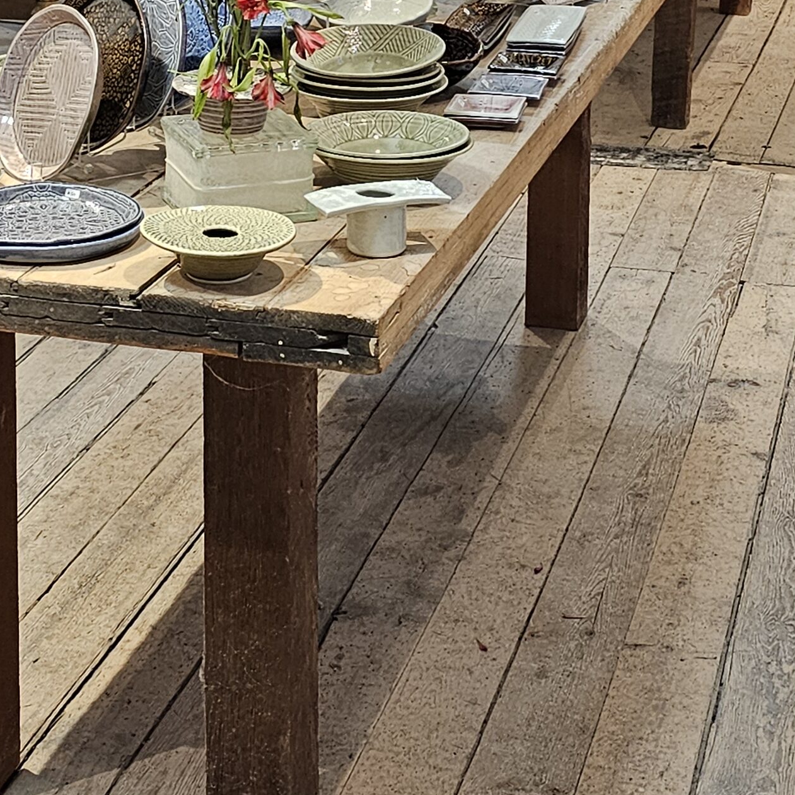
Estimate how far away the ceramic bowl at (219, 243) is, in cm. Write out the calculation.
Edge pixels: (141, 229), (296, 229)
True size ≈ 18.0 cm
Size in pixels = 296 - 141 = 155 px
Focal length ≈ 2140 px
Distance from the camera = focal length × true size / size in pixels = 2140 × 18.0 / 155 = 248.5 cm
